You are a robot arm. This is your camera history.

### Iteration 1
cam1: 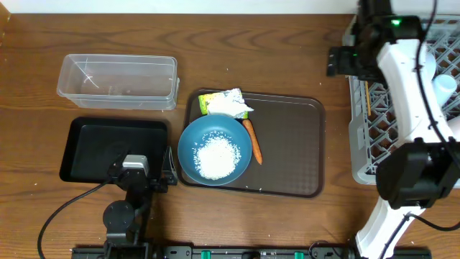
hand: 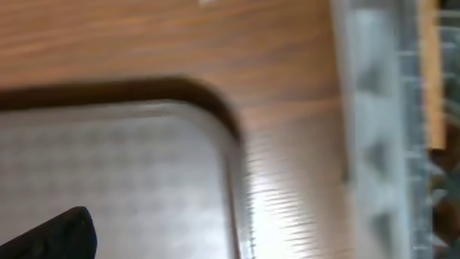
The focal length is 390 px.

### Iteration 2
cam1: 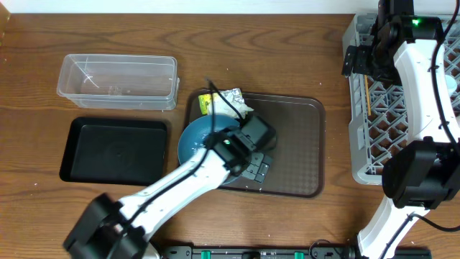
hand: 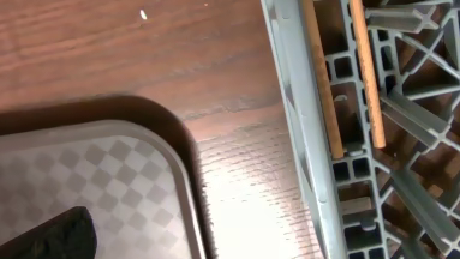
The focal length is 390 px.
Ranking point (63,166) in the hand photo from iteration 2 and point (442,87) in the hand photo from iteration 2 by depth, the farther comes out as point (63,166) in the hand photo from iteration 2.
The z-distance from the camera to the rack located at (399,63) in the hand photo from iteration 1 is 14.5 cm.
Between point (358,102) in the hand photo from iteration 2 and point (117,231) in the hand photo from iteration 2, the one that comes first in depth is point (358,102) in the hand photo from iteration 2.
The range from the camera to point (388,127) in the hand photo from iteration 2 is 25.4 cm.
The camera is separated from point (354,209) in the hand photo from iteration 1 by 27.6 cm.
